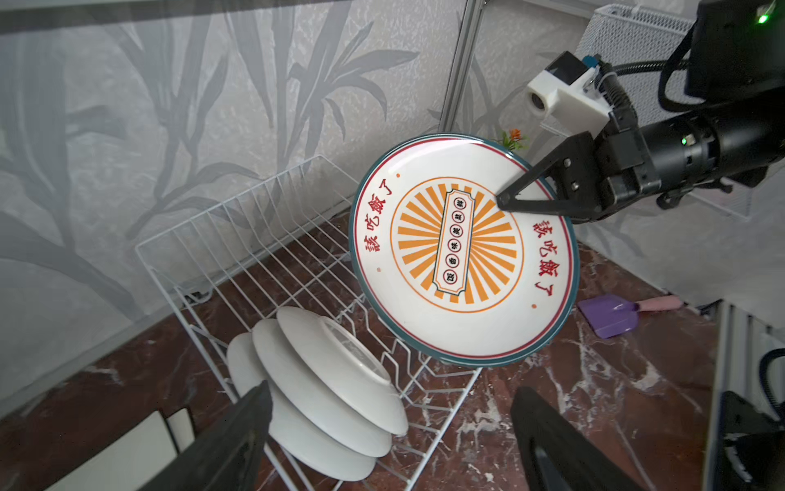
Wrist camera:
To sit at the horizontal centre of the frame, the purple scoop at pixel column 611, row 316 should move left.
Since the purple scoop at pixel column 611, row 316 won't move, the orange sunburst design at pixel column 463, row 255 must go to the right in the image to meet it.
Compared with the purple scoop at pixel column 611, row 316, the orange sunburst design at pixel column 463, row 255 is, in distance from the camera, closer.
